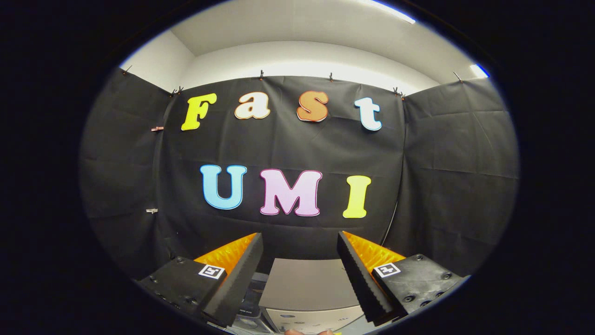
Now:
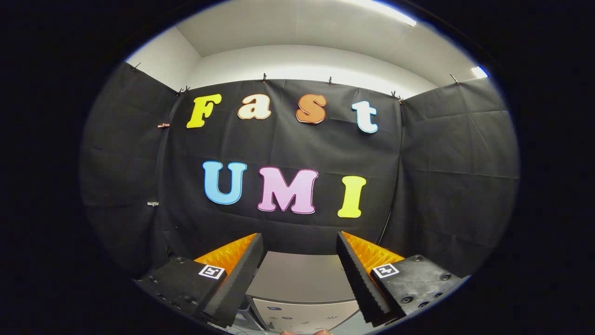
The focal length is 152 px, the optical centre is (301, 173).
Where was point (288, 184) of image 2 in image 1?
[291, 186]
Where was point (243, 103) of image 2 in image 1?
[240, 102]
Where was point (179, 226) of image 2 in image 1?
[180, 232]
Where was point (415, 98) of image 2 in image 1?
[418, 95]
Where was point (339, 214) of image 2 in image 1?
[344, 215]
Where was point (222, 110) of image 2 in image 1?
[218, 111]
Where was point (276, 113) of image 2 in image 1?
[276, 112]
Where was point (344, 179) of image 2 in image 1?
[348, 179]
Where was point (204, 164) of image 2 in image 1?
[202, 169]
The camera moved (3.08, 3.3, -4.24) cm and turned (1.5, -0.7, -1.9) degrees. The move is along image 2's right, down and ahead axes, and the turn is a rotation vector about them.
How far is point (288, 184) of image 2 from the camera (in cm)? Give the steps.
Same point in image 1: (291, 186)
Lens distortion: small
Without the rotation = (291, 186) rotated by (-1.5, 0.7, 1.9) degrees = (292, 190)
Parallax in y = 190 - 184 = 6 px, too small to triangulate
Depth ~ 92.3 cm
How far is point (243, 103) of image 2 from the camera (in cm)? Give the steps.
Same point in image 1: (240, 102)
Lens distortion: too large to triangulate
Depth ~ 90.9 cm
